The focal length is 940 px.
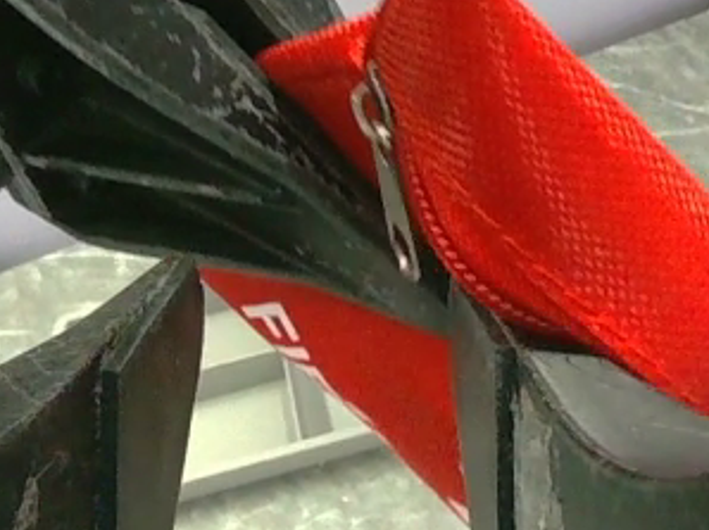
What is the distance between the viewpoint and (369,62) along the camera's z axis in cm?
11.7

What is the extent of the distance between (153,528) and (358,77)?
62 millimetres

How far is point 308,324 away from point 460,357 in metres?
0.044

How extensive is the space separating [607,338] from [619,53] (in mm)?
692

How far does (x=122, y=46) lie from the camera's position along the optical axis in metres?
0.126

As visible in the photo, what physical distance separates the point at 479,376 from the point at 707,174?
0.597 meters

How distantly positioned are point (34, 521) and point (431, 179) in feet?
0.209

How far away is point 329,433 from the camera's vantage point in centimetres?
59.4

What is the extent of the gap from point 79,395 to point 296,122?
63mm

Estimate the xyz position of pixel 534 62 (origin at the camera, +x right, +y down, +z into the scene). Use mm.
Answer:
(21, -24, 109)

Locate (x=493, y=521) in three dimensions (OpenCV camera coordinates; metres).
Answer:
(0.017, 0.031, 0.116)

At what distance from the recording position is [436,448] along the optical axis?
0.188 metres

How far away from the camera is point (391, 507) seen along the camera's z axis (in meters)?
0.558

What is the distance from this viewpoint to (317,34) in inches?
5.13

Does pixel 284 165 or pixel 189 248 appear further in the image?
pixel 189 248

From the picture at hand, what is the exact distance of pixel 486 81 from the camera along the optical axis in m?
0.110

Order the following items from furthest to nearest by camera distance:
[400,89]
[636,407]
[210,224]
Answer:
1. [210,224]
2. [400,89]
3. [636,407]

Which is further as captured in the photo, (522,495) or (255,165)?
(255,165)

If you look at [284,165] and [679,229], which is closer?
[679,229]

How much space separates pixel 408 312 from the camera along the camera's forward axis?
16.1cm

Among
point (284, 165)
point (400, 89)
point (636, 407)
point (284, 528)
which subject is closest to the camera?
point (636, 407)

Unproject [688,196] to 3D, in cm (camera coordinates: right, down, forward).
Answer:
(4.2, -0.9, 11.7)

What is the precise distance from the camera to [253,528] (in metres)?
0.564
